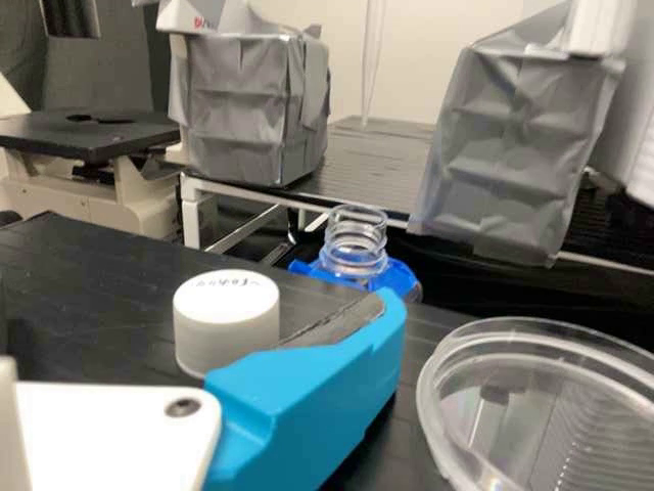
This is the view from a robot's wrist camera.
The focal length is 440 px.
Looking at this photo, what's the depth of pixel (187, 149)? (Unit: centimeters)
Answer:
39.0
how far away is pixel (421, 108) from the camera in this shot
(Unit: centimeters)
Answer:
80.7
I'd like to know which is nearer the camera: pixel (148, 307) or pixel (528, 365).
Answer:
pixel (528, 365)
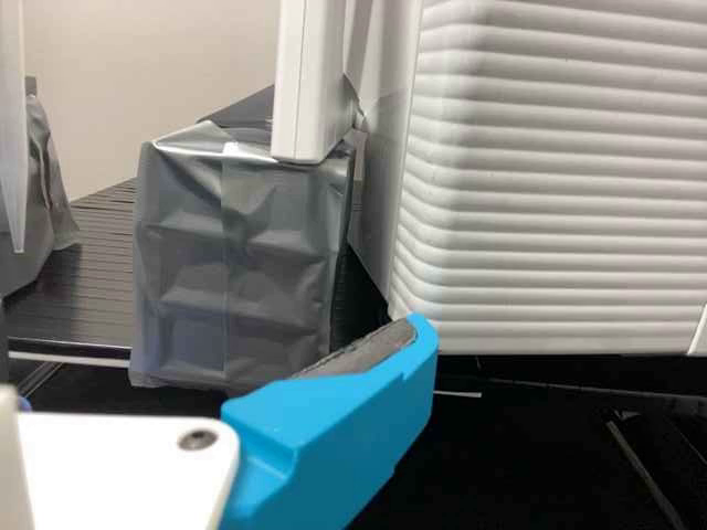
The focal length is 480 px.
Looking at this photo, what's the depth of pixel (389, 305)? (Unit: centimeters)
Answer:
22.3
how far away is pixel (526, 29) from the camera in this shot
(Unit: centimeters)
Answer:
15.7
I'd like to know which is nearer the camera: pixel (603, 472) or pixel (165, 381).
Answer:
pixel (165, 381)
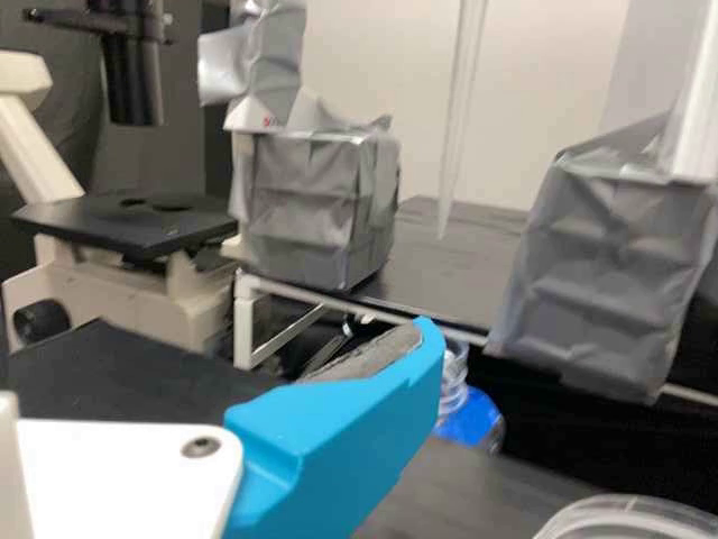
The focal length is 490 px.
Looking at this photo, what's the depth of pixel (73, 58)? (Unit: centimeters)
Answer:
85.1
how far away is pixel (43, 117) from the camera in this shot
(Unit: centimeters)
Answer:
83.7
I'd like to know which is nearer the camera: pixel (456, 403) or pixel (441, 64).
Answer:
pixel (456, 403)
